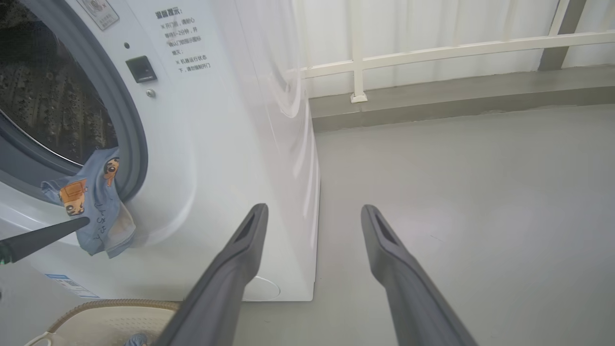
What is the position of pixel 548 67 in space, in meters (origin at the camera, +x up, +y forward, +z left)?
(0.564, 1.003, -1.095)

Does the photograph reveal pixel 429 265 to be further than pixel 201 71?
Yes

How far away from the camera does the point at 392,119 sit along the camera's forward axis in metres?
1.021

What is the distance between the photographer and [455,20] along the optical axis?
2.970ft

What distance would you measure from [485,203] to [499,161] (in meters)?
0.216

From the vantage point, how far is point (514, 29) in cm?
89.8

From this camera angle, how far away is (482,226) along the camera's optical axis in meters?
0.557

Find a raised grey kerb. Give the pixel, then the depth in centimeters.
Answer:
(456, 101), 94.6 centimeters

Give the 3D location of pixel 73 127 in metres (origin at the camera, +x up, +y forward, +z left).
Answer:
(0.150, 0.524, 0.548)

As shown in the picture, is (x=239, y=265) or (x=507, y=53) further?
(x=507, y=53)

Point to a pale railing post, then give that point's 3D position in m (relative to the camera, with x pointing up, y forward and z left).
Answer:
(356,57), at (0.582, 1.009, -0.212)

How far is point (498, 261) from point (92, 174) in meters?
0.750

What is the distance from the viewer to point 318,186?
2.420 feet

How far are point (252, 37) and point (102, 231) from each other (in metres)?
0.317

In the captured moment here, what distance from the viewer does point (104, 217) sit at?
1.019 ft

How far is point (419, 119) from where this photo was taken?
1008 mm

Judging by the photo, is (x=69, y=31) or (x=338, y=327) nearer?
(x=69, y=31)

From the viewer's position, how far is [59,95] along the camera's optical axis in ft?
1.689

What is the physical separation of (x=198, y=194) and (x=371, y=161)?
673 mm
